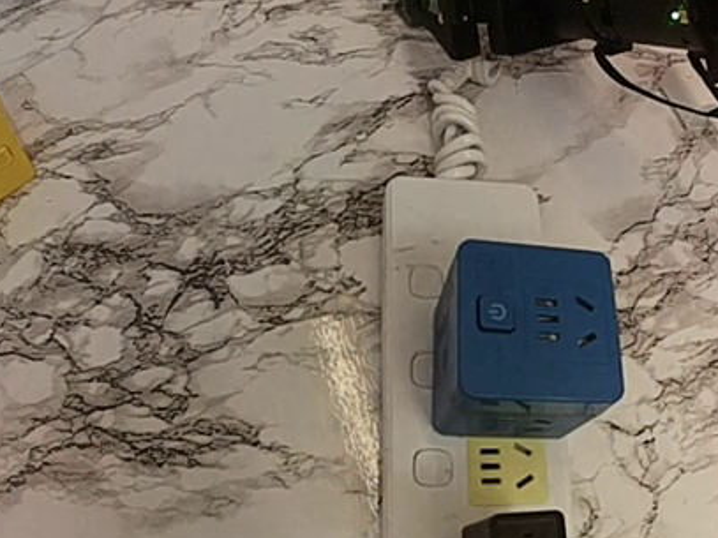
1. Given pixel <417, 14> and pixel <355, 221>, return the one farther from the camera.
pixel <417, 14>
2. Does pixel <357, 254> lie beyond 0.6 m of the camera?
nope
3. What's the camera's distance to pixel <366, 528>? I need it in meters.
about 0.244 m
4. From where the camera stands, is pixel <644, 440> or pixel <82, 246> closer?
pixel <644, 440>
